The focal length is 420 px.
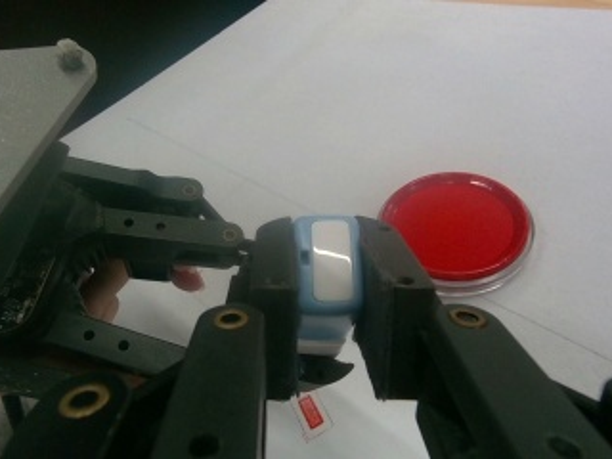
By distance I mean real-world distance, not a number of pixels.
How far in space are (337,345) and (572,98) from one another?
0.926 feet

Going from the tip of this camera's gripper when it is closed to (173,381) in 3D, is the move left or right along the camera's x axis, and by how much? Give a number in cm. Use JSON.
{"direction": "left", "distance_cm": 2.5}

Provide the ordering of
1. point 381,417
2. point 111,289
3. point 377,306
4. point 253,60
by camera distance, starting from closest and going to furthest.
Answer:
point 377,306, point 111,289, point 381,417, point 253,60

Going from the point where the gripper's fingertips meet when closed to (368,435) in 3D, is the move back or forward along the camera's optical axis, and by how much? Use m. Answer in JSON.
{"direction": "forward", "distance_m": 0.070}

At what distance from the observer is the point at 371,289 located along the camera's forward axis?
8.3 cm

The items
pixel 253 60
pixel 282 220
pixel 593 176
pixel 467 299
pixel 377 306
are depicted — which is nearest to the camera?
pixel 377 306

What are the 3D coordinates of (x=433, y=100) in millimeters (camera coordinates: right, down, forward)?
(99, -100, 327)

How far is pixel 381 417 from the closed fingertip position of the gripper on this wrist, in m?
0.111

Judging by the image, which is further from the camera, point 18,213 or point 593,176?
point 593,176

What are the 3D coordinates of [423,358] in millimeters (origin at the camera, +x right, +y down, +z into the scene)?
(21, 24, 77)

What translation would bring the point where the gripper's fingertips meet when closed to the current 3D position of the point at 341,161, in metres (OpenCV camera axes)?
(0.022, -0.056, 0.193)

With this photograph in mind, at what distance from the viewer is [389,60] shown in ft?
1.251

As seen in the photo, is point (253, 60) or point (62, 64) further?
point (253, 60)

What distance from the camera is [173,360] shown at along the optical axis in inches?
4.63

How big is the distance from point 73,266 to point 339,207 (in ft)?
0.588

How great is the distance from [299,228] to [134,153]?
12.99 inches

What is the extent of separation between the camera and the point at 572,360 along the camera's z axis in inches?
7.26

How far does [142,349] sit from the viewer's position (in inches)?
4.60

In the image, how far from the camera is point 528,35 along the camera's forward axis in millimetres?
355

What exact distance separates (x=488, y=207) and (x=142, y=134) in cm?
31.8

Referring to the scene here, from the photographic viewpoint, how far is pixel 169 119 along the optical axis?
1.332ft

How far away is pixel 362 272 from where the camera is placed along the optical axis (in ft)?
0.295

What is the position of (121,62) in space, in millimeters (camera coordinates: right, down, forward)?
(-381, -346, 837)

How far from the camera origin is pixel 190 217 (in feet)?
0.483

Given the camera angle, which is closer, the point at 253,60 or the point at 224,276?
the point at 224,276

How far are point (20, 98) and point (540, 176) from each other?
0.864ft

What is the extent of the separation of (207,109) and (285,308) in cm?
36.1
